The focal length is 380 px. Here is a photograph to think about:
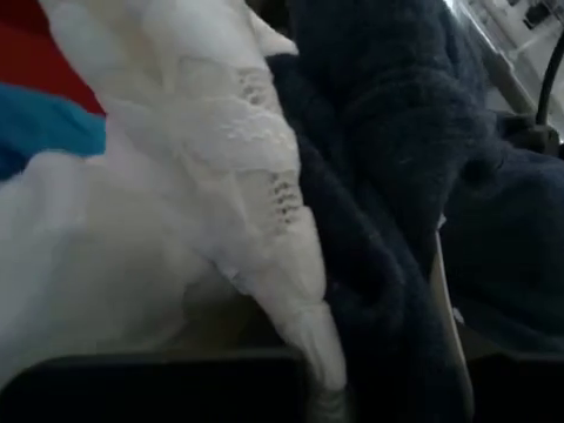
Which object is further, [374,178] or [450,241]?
[450,241]

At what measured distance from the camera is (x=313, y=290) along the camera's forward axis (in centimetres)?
6.9

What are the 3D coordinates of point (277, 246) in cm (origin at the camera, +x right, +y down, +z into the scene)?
(-0.1, 0.6, 7.0)

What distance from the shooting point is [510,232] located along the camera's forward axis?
0.372 ft

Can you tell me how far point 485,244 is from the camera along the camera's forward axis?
0.118 metres

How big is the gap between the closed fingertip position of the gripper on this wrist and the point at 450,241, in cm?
3.7

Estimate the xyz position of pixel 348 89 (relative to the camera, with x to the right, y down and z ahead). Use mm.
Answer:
(16, -28, 88)

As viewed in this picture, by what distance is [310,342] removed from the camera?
0.209 ft

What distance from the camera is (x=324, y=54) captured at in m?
0.089

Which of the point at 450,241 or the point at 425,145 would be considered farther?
the point at 450,241

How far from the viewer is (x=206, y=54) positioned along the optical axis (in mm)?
76

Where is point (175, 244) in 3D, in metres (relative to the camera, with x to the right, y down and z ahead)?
(-0.023, 0.007, 0.084)

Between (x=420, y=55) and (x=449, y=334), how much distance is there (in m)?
0.059

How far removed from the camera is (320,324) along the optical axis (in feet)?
0.219

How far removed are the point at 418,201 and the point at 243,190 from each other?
0.037 meters

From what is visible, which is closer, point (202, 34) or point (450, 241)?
point (202, 34)

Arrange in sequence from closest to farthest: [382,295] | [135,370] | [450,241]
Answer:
[135,370] → [382,295] → [450,241]

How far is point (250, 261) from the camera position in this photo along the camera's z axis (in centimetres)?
7.3

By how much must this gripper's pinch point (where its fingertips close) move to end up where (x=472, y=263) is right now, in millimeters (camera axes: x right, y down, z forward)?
(44, -3, 13)

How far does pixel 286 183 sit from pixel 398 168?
26 mm

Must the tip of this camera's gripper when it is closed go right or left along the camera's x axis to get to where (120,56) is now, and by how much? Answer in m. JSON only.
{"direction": "left", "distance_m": 0.054}

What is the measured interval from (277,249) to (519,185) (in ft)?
0.272

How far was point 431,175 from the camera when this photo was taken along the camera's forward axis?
0.079m

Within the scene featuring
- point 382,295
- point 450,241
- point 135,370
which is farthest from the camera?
point 450,241
